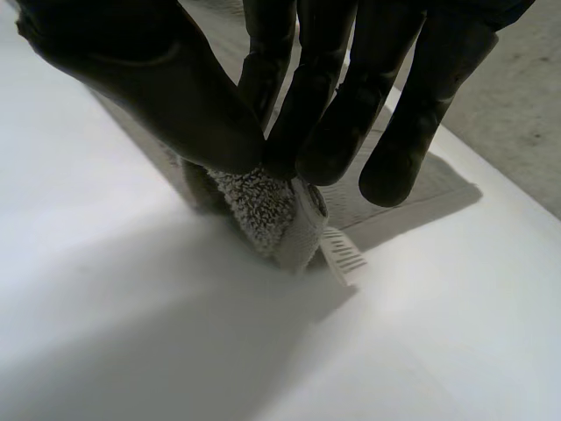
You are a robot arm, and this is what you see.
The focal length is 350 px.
real distance the spot at <72, 124> to the spot at <262, 378> - 172 mm
the spot at <37, 327> depth (from camera) - 122 mm
camera-to-spot at <84, 217> distance - 159 mm
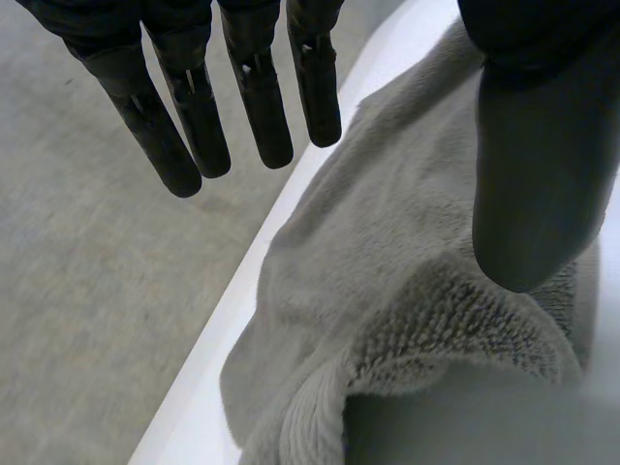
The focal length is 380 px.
real distance the spot at <152, 338> to the spot at <85, 110> - 418 mm
the spot at <121, 185> depth (from camera) - 676 mm
camera-to-spot at <85, 110> distance - 663 mm
